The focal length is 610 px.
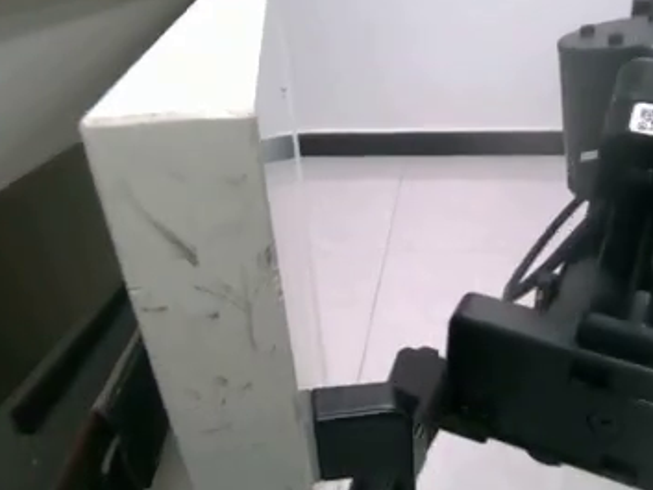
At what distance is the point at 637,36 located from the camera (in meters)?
0.193

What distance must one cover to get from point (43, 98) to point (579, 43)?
0.186 meters

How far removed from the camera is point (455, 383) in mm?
177

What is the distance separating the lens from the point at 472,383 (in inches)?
6.85

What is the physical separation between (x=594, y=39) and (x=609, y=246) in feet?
0.252

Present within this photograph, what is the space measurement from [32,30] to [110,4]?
0.189ft

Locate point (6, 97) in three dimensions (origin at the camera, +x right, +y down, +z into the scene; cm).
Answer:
(-10.0, -4.6, 20.3)

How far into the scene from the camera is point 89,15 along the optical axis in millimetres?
244

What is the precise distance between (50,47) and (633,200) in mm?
197

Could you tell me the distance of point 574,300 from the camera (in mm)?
173

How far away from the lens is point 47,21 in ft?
0.711

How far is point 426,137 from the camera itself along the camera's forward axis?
4.608 ft

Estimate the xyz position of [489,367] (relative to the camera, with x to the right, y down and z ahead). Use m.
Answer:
(0.047, 0.035, 0.169)

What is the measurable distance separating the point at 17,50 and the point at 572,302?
0.622 ft

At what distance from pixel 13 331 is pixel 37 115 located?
0.075 metres

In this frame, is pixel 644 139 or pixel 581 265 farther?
pixel 581 265

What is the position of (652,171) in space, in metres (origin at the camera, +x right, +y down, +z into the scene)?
(0.078, -0.018, 0.139)

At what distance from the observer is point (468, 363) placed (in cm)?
17.2

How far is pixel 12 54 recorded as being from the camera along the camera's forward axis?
0.202 m
